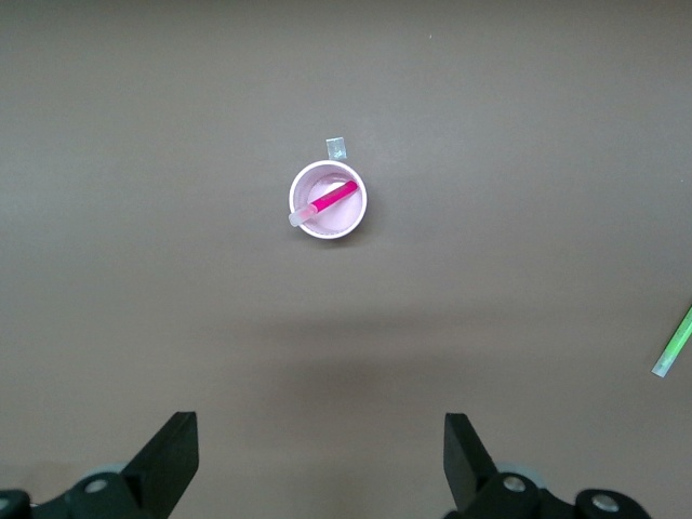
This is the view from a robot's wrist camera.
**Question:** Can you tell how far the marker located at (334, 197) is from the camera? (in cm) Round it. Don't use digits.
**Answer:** fifty-two centimetres

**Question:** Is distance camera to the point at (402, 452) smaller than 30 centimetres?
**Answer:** nope

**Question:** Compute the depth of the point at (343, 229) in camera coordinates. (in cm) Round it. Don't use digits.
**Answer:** fifty-five centimetres

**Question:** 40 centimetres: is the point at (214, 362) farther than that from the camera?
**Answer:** yep

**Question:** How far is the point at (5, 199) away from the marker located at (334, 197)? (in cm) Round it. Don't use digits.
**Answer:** forty-eight centimetres

